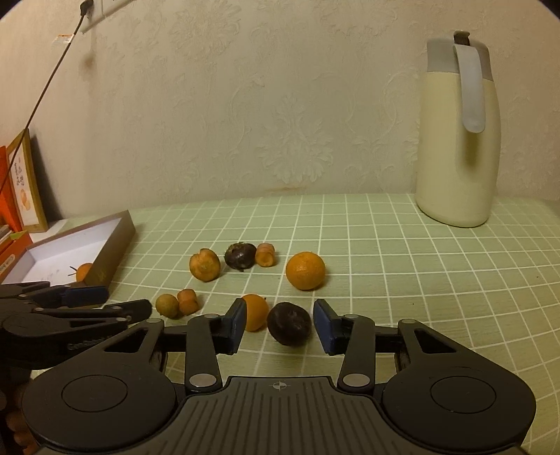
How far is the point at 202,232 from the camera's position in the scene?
398 millimetres

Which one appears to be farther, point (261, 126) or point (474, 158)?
point (261, 126)

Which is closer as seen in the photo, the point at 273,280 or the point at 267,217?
the point at 273,280

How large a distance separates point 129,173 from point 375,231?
531 mm

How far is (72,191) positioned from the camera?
574 mm

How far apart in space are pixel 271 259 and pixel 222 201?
22.8 centimetres

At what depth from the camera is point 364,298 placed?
0.243 metres

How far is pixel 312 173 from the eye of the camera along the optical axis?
46.0 cm

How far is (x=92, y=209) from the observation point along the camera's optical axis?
1.948 ft

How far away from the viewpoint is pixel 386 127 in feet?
1.268

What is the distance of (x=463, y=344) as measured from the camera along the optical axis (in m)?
0.173

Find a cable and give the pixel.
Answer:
(47,84)

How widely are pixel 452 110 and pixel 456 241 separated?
0.558 ft

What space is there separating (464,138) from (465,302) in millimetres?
197

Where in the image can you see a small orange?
(255, 312)

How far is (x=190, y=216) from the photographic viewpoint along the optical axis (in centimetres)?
45.2

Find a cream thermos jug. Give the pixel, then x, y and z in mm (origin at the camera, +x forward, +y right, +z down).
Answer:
(458,140), at (254, 220, -124)

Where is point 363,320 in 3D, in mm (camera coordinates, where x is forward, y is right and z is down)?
(93, 31, 30)

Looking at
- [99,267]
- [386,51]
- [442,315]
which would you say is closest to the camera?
[442,315]

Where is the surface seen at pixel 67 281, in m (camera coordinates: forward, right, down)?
(0.325, -0.360, 0.068)

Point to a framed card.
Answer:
(27, 181)
